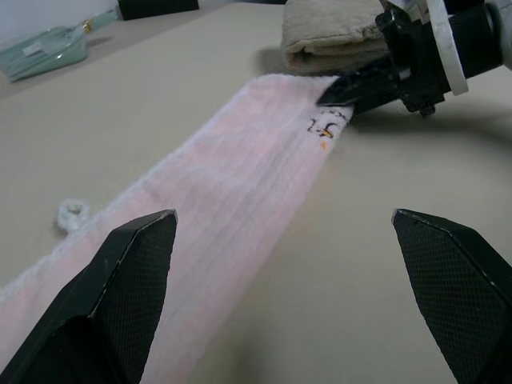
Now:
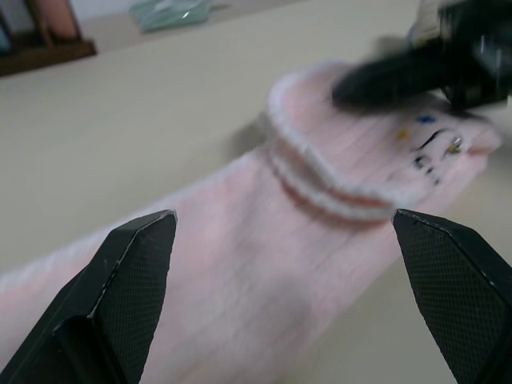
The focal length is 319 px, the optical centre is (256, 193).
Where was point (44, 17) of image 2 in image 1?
out of view
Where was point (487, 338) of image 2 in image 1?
on the gripper
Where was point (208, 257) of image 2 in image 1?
hidden
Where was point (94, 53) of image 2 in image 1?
out of view
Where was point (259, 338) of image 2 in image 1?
out of view
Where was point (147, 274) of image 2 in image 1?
on the gripper
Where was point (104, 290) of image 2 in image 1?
on the gripper
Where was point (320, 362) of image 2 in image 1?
out of view
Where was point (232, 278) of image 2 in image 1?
hidden
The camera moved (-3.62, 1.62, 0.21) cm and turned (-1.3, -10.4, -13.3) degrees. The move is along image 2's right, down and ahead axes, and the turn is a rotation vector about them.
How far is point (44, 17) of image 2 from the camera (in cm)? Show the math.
Same point in image 1: out of view, so can't triangulate
Depth by eye: about 38.4 cm
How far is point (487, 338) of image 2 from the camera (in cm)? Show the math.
Same point in image 1: it moves with the camera, so can't triangulate
Depth by eye: about 6.1 cm
